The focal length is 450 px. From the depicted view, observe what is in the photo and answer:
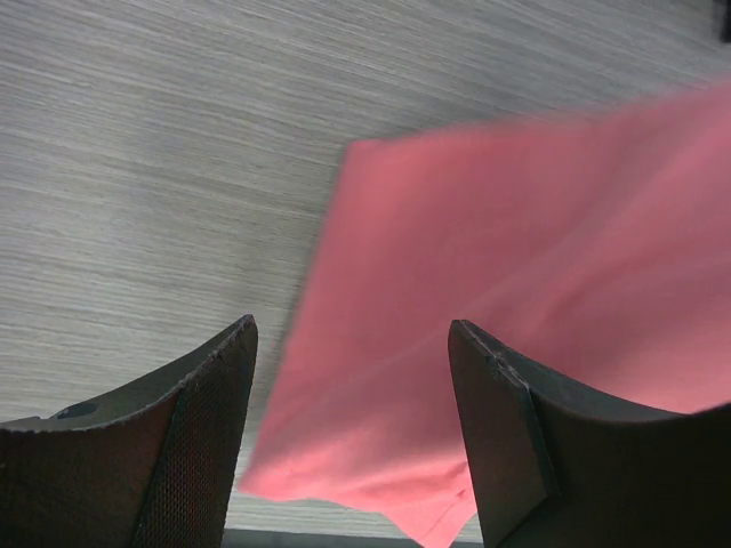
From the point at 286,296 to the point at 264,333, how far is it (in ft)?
0.095

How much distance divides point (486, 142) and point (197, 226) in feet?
0.666

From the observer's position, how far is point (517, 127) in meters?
0.322

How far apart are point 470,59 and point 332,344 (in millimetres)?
218

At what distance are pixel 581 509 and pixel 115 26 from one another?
1.042ft

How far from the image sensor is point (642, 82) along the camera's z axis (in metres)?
0.342

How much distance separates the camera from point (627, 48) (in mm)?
336

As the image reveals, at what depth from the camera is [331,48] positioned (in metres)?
0.287

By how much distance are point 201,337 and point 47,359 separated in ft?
0.296

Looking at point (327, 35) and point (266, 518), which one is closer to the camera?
point (327, 35)

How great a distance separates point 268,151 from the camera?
286 millimetres

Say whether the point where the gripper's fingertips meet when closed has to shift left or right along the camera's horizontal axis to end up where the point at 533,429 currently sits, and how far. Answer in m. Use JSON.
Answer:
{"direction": "right", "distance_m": 0.034}

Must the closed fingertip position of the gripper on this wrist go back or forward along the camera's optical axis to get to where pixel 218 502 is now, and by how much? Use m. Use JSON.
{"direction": "back", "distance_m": 0.041}

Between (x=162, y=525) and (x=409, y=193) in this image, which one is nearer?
(x=162, y=525)

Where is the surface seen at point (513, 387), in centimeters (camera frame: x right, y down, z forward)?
(3.0, 2.2, 9.0)

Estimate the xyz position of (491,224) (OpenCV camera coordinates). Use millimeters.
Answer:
(87, -36, 312)

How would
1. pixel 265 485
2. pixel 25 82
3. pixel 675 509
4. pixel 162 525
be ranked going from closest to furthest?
pixel 675 509, pixel 162 525, pixel 25 82, pixel 265 485

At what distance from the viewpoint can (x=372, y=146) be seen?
0.300 metres

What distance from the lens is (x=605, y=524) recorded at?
0.206 feet

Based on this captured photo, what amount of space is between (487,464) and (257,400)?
22.1cm

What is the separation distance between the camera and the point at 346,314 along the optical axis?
12.06 inches

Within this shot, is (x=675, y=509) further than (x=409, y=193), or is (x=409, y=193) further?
(x=409, y=193)

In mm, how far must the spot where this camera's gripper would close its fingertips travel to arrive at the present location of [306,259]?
157

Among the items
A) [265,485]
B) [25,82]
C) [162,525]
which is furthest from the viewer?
[265,485]

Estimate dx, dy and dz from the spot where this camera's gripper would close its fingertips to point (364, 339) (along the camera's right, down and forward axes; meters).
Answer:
(0.002, 0.025, 0.159)

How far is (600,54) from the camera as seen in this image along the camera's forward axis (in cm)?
33.1

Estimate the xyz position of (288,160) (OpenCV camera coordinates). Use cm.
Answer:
(-5.0, -7.5, 28.9)
